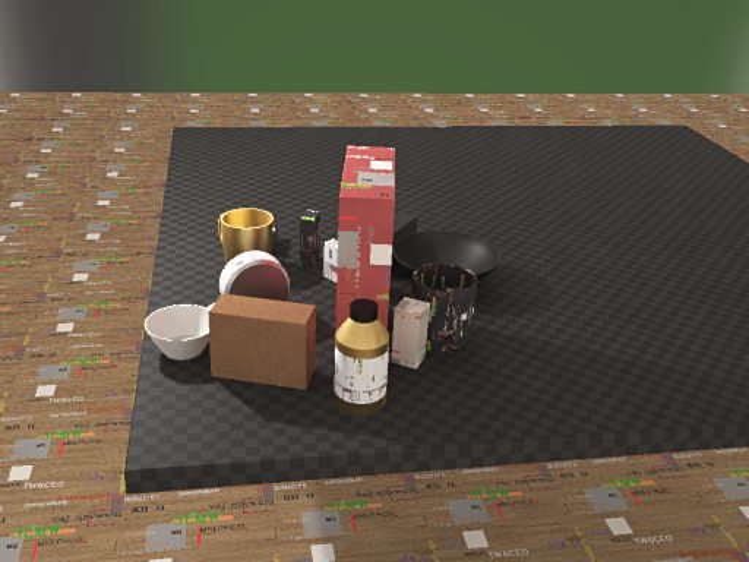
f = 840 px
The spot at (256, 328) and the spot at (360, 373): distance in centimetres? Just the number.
12.8
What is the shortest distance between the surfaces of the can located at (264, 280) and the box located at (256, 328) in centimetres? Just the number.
6.9
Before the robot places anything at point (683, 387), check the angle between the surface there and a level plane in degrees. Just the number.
0
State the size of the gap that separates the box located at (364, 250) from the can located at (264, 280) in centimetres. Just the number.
6.7
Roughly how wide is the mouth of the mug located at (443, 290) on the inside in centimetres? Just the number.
7.1
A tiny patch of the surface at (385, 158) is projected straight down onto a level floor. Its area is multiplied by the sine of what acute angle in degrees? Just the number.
90
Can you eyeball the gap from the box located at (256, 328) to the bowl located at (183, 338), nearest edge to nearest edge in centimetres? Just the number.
1.0
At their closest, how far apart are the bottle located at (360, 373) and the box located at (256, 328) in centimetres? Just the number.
3.4
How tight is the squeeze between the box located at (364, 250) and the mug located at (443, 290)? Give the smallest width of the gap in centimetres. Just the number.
2.9
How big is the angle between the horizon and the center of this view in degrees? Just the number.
27
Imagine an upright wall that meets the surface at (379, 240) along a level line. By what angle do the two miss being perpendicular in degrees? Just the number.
90
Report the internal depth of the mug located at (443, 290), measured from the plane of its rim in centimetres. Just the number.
7.9
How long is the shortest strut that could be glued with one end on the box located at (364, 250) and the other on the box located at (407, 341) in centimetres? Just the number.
0.8
